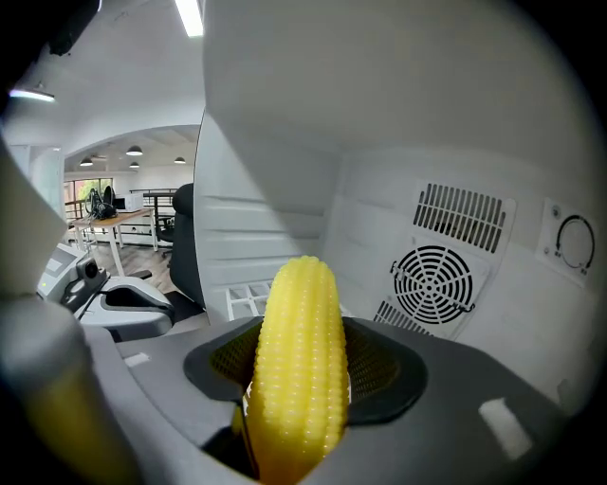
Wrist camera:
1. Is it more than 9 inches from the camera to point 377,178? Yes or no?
no
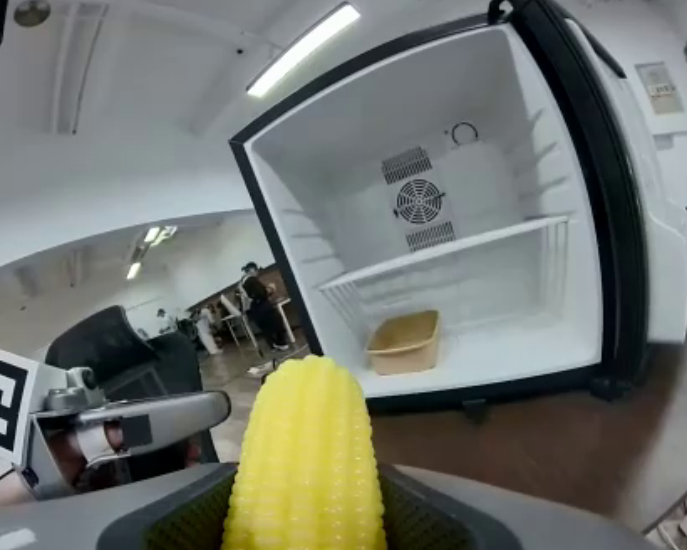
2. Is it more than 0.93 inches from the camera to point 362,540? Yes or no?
yes
